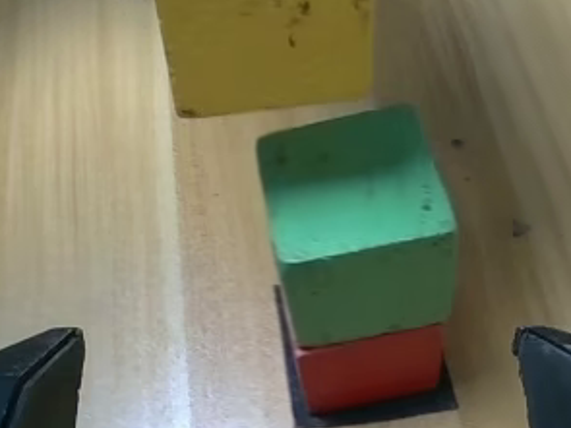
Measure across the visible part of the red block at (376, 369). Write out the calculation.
True size ≈ 4.0 cm
Endpoints: (301, 382), (444, 358)
Apparent size = sqrt((444 - 301)^2 + (382 - 358)^2) = 145 px
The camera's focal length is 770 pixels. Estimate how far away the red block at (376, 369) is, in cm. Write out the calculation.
Depth = focal length * true size / apparent size = 770 * 4.0 / 145 = 21.2 cm
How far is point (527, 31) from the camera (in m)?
0.294
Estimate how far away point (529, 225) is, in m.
0.248
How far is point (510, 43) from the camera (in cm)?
29.3
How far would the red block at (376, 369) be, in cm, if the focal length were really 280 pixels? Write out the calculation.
Depth = focal length * true size / apparent size = 280 * 4.0 / 145 = 7.7 cm
